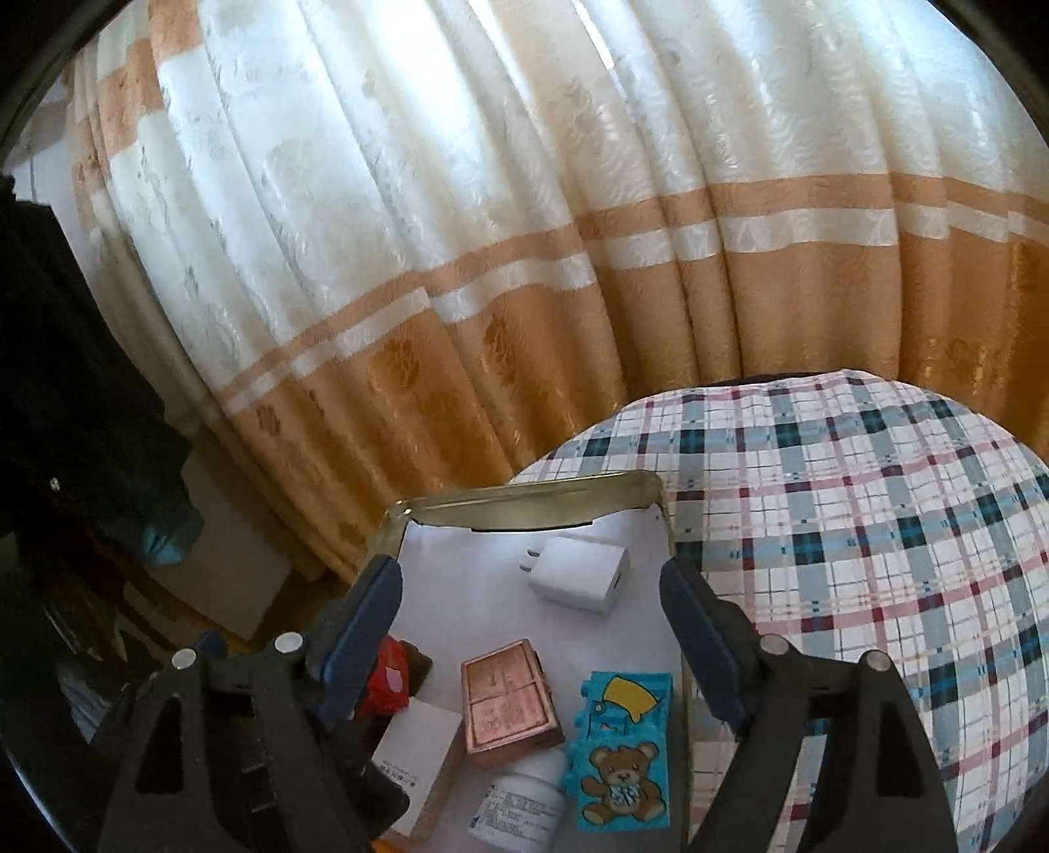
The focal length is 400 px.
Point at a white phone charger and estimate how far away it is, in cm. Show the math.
Position in the image: (577, 573)
Endpoints: (566, 604), (580, 539)
Size in pixels = sqrt((580 - 566)^2 + (604 - 539)^2) = 66 px
Actual size ≈ 4.0 cm
Distance = focal length * actual size / size in pixels = 400 * 4.0 / 66 = 24.2 cm
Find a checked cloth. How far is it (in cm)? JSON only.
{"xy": [857, 510], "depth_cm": 20.1}
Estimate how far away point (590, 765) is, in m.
0.11
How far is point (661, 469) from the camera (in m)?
0.30
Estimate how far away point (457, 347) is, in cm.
44.8
